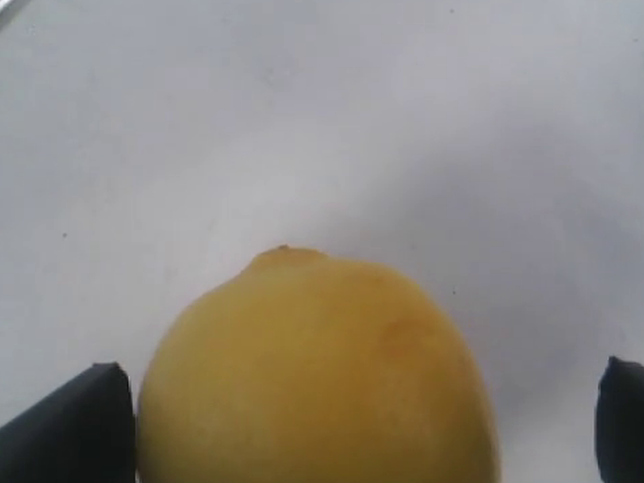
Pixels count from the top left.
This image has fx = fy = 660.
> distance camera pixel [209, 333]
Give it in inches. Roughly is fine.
4 in
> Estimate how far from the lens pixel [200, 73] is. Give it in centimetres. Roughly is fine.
16 cm
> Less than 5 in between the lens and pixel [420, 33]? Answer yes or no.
No
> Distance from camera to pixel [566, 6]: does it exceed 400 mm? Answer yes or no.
No
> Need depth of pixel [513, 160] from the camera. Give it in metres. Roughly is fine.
0.17 m
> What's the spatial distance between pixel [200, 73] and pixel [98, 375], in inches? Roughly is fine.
3 in
